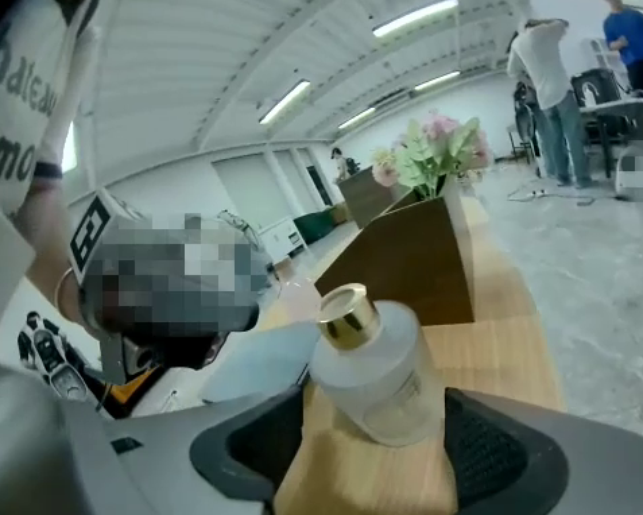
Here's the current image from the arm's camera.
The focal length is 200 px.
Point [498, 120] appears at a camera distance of 133.6 in.
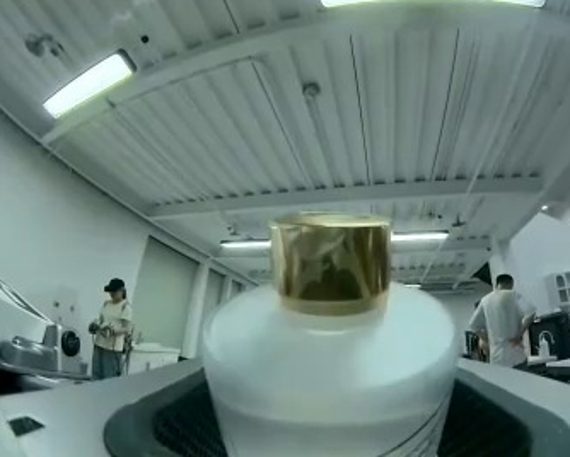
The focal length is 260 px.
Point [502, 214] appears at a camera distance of 113.9 in.
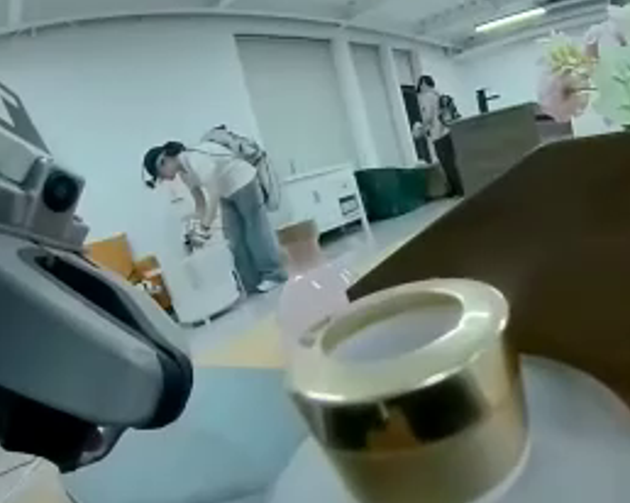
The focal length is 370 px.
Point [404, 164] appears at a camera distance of 225.5 in.
